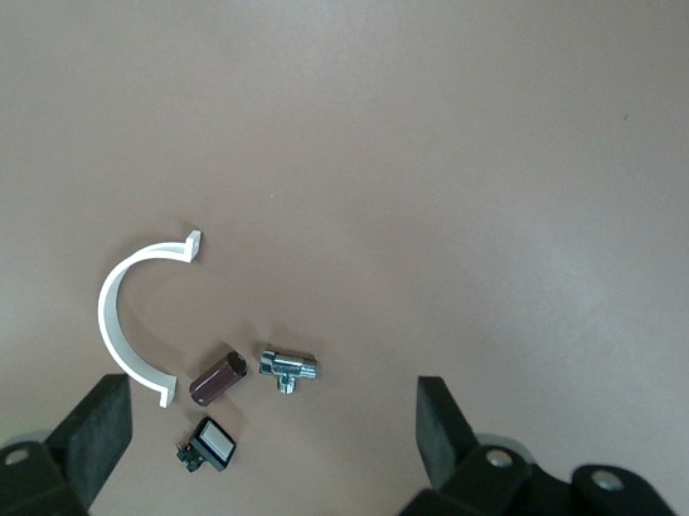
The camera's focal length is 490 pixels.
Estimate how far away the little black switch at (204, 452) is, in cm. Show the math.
Physical span: about 6.2 cm
Endpoints: (188, 470), (226, 431)
Span in pixels = sqrt((226 - 188)^2 + (470 - 431)^2) = 54 px
Depth = focal length * physical span / span in pixels = 490 * 6.2 / 54 = 56.3 cm
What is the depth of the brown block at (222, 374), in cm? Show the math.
Physical span: about 6.7 cm
Endpoints: (193, 398), (243, 359)
Span in pixels = sqrt((243 - 193)^2 + (398 - 359)^2) = 63 px
Depth = focal length * physical span / span in pixels = 490 * 6.7 / 63 = 52.1 cm
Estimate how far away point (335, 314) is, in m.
0.498
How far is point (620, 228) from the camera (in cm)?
43.9
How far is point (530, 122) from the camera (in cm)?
42.9
